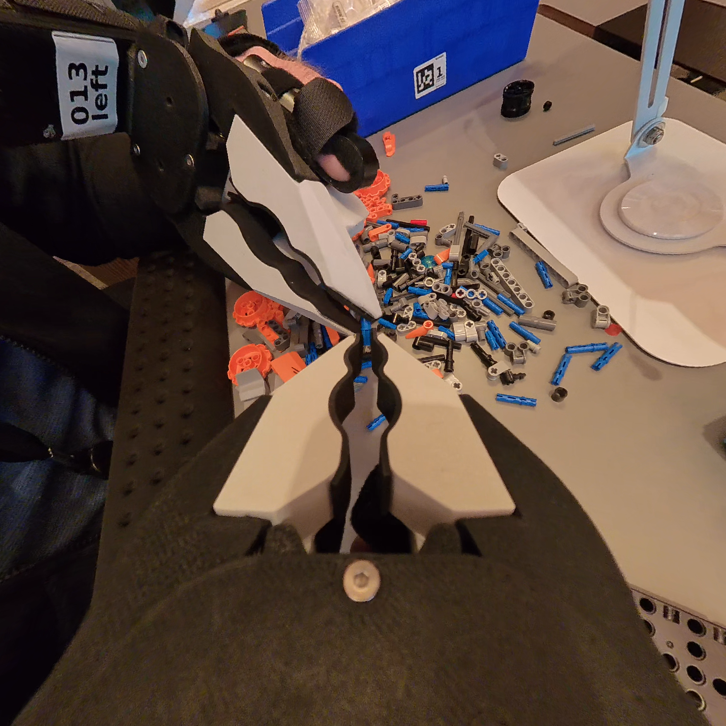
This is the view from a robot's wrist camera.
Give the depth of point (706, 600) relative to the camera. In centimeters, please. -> 14.3 cm.
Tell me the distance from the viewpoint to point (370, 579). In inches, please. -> 2.0 in.
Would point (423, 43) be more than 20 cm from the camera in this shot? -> Yes.
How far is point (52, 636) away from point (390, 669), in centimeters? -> 27.8 cm.
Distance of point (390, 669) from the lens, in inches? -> 1.6 in.
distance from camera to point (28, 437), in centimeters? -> 21.7 cm.
